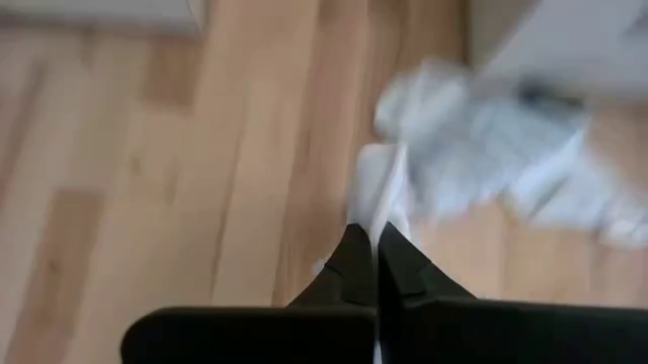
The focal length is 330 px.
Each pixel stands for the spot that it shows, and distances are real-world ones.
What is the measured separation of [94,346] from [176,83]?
20.4 cm

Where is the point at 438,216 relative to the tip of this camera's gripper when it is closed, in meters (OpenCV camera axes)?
(0.073, 0.007, 0.135)

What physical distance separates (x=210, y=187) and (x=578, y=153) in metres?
0.283

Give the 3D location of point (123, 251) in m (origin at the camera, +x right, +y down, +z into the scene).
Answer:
(-0.151, 0.051, 0.242)

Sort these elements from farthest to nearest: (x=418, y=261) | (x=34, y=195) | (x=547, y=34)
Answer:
(x=34, y=195) → (x=547, y=34) → (x=418, y=261)

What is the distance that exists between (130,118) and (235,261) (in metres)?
0.141

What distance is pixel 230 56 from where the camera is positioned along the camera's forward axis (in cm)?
27.0

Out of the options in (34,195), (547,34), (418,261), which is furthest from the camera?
(34,195)

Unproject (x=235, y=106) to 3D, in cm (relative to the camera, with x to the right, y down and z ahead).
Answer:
(-7.3, -6.1, 26.4)

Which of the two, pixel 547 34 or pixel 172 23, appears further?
pixel 172 23

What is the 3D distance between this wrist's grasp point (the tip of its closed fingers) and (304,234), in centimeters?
14.5

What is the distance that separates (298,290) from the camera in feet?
0.799

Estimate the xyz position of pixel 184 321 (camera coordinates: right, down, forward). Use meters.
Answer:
(-0.015, 0.015, 0.035)

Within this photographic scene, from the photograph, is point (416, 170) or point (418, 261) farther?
point (416, 170)

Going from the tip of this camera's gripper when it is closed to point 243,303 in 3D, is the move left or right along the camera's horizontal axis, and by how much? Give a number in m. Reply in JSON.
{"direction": "left", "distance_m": 0.071}

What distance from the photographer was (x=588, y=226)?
0.259 metres

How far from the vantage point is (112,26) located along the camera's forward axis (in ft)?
0.883

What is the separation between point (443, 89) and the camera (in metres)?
0.260

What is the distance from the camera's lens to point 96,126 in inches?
10.07

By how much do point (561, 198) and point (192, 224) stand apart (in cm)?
28.3

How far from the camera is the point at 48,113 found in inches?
10.06

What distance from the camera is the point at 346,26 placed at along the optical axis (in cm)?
27.9

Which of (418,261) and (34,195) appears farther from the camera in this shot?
(34,195)

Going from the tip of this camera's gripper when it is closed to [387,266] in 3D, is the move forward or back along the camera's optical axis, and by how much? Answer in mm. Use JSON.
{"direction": "back", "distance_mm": 34}

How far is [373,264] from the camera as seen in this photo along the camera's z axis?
78mm

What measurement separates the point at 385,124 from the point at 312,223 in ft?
0.317

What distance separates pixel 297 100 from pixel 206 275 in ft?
0.499
